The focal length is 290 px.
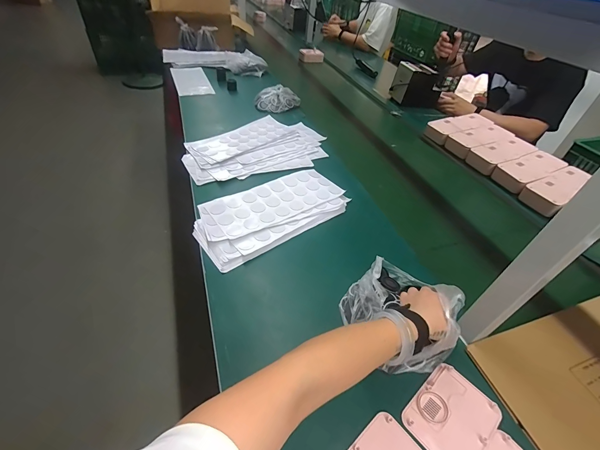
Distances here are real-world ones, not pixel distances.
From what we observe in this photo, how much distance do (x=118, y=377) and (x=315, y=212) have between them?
34.59 inches

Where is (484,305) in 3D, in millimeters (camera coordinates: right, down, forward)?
(286, 125, 450)

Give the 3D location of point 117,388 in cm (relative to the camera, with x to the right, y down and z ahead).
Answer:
(-60.2, 54.0, 96.0)

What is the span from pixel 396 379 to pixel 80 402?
0.948 meters

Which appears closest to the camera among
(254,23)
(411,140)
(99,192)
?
(411,140)

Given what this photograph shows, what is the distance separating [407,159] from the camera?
1.269 metres

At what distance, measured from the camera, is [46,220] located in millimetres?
1152

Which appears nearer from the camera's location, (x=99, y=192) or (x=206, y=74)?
(x=206, y=74)

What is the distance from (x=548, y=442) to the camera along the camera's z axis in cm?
42.8

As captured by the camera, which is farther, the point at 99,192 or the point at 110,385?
the point at 99,192

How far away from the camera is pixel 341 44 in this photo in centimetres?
210.4

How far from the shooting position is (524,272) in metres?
0.386

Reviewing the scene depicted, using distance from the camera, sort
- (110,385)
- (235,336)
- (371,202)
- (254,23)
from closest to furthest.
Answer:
(235,336) < (371,202) < (110,385) < (254,23)

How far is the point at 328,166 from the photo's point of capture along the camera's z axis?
2.873ft

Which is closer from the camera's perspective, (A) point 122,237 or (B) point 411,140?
(B) point 411,140

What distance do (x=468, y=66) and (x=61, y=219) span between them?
2034 millimetres

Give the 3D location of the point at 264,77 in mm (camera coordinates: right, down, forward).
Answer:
(-173, -710, 1401)

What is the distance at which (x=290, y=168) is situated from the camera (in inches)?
33.03

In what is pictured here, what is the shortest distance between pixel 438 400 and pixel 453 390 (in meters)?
0.030

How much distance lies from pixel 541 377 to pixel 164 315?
1278 mm

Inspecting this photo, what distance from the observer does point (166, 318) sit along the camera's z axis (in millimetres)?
1276

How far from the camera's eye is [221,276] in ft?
1.831

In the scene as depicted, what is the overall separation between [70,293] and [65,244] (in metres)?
0.304
